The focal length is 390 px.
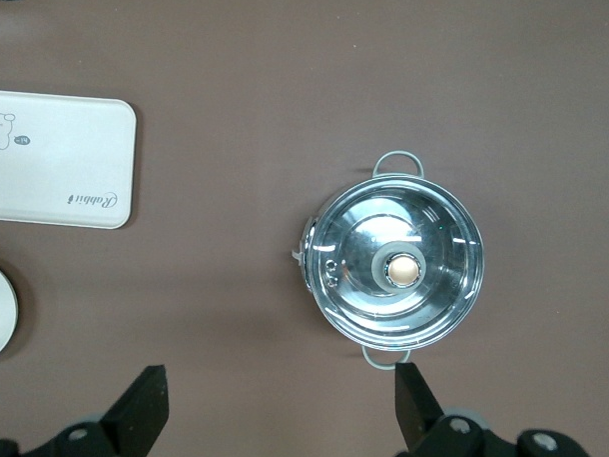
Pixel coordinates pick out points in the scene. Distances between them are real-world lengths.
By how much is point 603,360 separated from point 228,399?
2.128 feet

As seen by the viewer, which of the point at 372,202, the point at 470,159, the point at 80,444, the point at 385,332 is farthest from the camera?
the point at 470,159

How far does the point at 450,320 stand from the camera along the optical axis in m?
0.532

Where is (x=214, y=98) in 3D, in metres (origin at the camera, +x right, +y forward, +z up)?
(-0.153, 0.653, 0.220)

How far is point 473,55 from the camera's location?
0.633m

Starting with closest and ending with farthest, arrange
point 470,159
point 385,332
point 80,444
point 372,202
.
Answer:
point 80,444
point 385,332
point 372,202
point 470,159

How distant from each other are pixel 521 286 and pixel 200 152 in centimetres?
59.1

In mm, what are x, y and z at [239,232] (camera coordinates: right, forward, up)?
(-112, 663, -7)

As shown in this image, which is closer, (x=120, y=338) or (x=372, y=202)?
(x=372, y=202)

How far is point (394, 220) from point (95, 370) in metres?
0.584

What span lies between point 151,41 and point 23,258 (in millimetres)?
440

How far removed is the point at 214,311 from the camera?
2.200 feet

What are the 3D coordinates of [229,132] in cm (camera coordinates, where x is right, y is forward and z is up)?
(-12.8, 65.5, 16.2)

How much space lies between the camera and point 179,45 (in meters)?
0.652

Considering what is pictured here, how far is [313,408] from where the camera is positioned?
0.671 metres

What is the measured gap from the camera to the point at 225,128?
0.655 metres

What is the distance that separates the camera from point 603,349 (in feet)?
2.123

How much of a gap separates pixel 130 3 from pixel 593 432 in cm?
107.8

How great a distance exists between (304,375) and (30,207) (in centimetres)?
55.8

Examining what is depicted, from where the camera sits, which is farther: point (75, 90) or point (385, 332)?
point (75, 90)

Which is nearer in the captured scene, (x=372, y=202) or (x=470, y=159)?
(x=372, y=202)

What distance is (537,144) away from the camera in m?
0.636

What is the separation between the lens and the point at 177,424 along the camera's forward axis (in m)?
0.682
